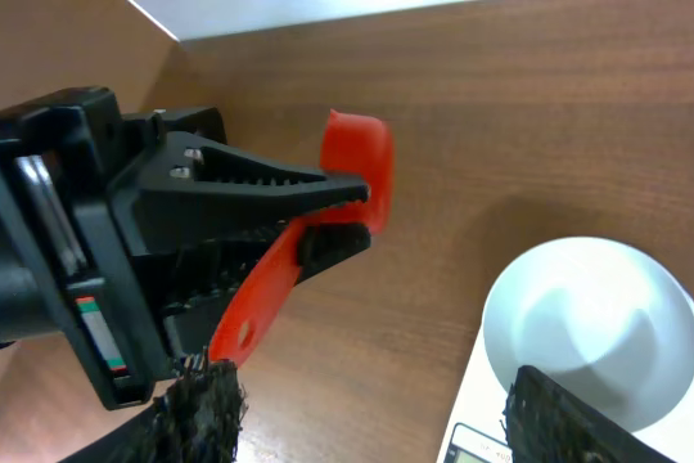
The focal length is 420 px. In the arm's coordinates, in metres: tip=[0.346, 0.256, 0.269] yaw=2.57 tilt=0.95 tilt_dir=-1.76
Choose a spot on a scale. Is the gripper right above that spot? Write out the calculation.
Scale: at (474, 444)
Where the gripper would land: (541, 409)
Offset right in the picture ≈ -0.049 m
Offset up in the picture ≈ -0.024 m
Picture right, in the arm's axes = (cos(yaw), sin(yaw)) = (cos(2.57), sin(2.57)) = (-0.841, 0.541)
Picture up, in the arm's axes = (-sin(yaw), cos(yaw)) = (-0.541, -0.841)
Move = offset right × picture right + offset up × picture up = -0.049 × (-0.841, 0.541) + (-0.024) × (-0.541, -0.841) = (0.054, -0.006) m
Target = tip + move = (0.346, 0.256) + (0.054, -0.006) = (0.400, 0.250) m
Distance to move = √(0.054² + (-0.006)²) = 0.054 m
Lined up (within 0.02 m)? 0.054 ≥ 0.02, so no
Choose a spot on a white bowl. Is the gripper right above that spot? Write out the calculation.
White bowl: at (589, 319)
Where the gripper would land: (541, 409)
Offset right in the picture ≈ 0.046 m
Offset up in the picture ≈ 0.057 m
Picture right, in the arm's axes = (cos(yaw), sin(yaw)) = (cos(2.57), sin(2.57)) = (-0.841, 0.541)
Picture up, in the arm's axes = (-sin(yaw), cos(yaw)) = (-0.541, -0.841)
Move = offset right × picture right + offset up × picture up = 0.046 × (-0.841, 0.541) + 0.057 × (-0.541, -0.841) = (-0.070, -0.023) m
Target = tip + move = (0.346, 0.256) + (-0.070, -0.023) = (0.276, 0.233) m
Distance to move = √((-0.070)² + (-0.023)²) = 0.074 m
Lined up (within 0.02 m)? 0.074 ≥ 0.02, so no
